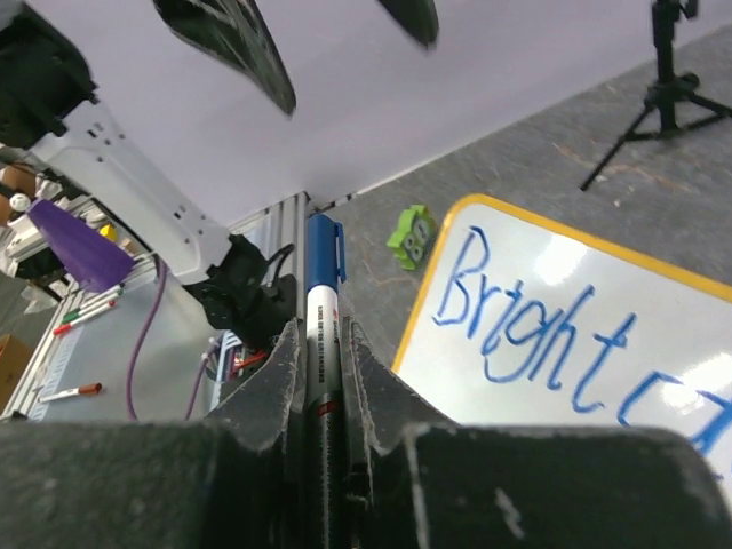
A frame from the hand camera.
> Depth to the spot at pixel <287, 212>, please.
82.7 cm or so.
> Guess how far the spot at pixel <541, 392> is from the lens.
The depth is 27.2 cm.
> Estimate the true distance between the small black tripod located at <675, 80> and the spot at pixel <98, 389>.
82.7 cm
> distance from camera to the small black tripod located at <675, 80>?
I'd estimate 51.6 cm.
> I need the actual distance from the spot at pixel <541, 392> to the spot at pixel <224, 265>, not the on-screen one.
Looks like 35.9 cm.
